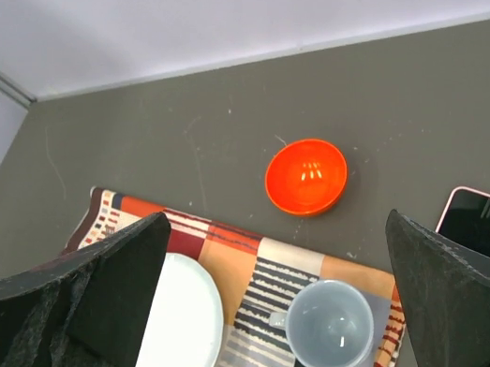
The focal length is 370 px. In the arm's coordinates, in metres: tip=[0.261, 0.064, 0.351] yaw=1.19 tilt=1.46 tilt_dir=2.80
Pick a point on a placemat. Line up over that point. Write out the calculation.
Placemat: pixel (259, 271)
Going straight down, the gripper lands at: (361, 329)
Gap right in the image ≈ -0.138 m
Gap up in the image ≈ 0.091 m
Image right, in the arm's axes = (cos(yaw), sin(yaw)) = (cos(1.19), sin(1.19)) = (0.372, 0.928)
Image up, in the arm's axes = (-sin(yaw), cos(yaw)) = (-0.928, 0.372)
Move = gap right × image right + gap up × image up = -0.138 × (0.372, 0.928) + 0.091 × (-0.928, 0.372) = (-0.136, -0.094) m
New position = tip + move = (0.261, 0.064) + (-0.136, -0.094) = (0.125, -0.030) m
Length of the move = √((-0.136)² + (-0.094)²) = 0.165 m
Lined up before moving (within 0.02 m)? 0.165 ≥ 0.02, so no
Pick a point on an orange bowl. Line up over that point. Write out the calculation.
Orange bowl: pixel (306, 175)
Going straight down, the gripper lands at: (361, 329)
Gap right in the image ≈ -0.059 m
Gap up in the image ≈ 0.213 m
Image right, in the arm's axes = (cos(yaw), sin(yaw)) = (cos(1.19), sin(1.19)) = (0.372, 0.928)
Image up, in the arm's axes = (-sin(yaw), cos(yaw)) = (-0.928, 0.372)
Move = gap right × image right + gap up × image up = -0.059 × (0.372, 0.928) + 0.213 × (-0.928, 0.372) = (-0.220, 0.024) m
New position = tip + move = (0.261, 0.064) + (-0.220, 0.024) = (0.041, 0.088) m
Length of the move = √((-0.220)² + 0.024²) = 0.221 m
Lined up before moving (within 0.02 m)? 0.221 ≥ 0.02, so no
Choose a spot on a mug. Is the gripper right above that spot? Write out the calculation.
Mug: pixel (327, 323)
Going straight down, the gripper lands at: (361, 329)
Gap right in the image ≈ -0.043 m
Gap up in the image ≈ 0.016 m
Image right, in the arm's axes = (cos(yaw), sin(yaw)) = (cos(1.19), sin(1.19)) = (0.372, 0.928)
Image up, in the arm's axes = (-sin(yaw), cos(yaw)) = (-0.928, 0.372)
Move = gap right × image right + gap up × image up = -0.043 × (0.372, 0.928) + 0.016 × (-0.928, 0.372) = (-0.031, -0.034) m
New position = tip + move = (0.261, 0.064) + (-0.031, -0.034) = (0.230, 0.030) m
Length of the move = √((-0.031)² + (-0.034)²) = 0.046 m
Lined up (within 0.02 m)? 0.046 ≥ 0.02, so no
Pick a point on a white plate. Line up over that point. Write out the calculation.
White plate: pixel (181, 344)
Going straight down, the gripper lands at: (361, 329)
Gap right in the image ≈ -0.241 m
Gap up in the image ≈ 0.005 m (as if seen from straight overhead; perspective puts the point's pixel below the landing spot)
Image right, in the arm's axes = (cos(yaw), sin(yaw)) = (cos(1.19), sin(1.19)) = (0.372, 0.928)
Image up, in the arm's axes = (-sin(yaw), cos(yaw)) = (-0.928, 0.372)
Move = gap right × image right + gap up × image up = -0.241 × (0.372, 0.928) + 0.005 × (-0.928, 0.372) = (-0.094, -0.222) m
New position = tip + move = (0.261, 0.064) + (-0.094, -0.222) = (0.167, -0.158) m
Length of the move = √((-0.094)² + (-0.222)²) = 0.241 m
Lined up before moving (within 0.02 m)? 0.241 ≥ 0.02, so no
